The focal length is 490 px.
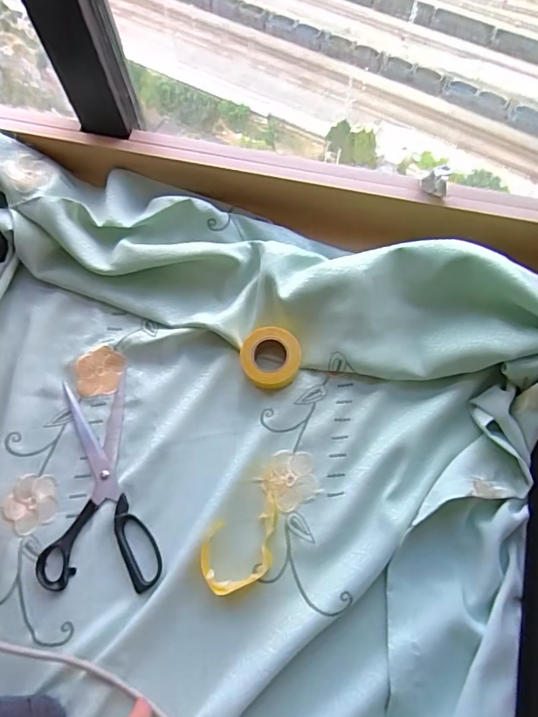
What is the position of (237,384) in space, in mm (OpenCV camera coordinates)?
(-35, 29, 561)

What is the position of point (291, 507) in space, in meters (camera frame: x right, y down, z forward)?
(0.023, 0.156, 0.517)

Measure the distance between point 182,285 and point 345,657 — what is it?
43.5 centimetres

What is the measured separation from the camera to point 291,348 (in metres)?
0.554

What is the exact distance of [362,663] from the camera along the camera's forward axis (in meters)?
0.457

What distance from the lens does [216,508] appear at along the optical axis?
508mm

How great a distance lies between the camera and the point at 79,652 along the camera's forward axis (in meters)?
0.463

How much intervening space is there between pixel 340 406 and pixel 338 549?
0.488ft

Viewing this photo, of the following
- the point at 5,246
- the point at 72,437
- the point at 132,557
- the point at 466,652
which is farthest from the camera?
the point at 5,246

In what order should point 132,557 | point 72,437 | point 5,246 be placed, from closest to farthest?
point 132,557
point 72,437
point 5,246

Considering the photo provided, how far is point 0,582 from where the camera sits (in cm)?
49.7

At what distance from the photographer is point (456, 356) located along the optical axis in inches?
20.74

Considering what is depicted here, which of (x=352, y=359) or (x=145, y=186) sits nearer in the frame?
(x=352, y=359)

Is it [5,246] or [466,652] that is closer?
[466,652]

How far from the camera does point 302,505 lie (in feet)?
1.696

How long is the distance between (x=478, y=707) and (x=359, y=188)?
0.538 metres

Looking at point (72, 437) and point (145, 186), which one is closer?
point (72, 437)

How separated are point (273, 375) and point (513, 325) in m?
0.260

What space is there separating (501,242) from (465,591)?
0.398 meters

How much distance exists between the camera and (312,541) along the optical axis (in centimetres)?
49.9

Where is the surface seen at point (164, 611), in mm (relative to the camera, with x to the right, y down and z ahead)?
(-100, 244, 476)

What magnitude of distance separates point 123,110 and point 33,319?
0.281m

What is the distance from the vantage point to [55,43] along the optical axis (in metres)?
0.552
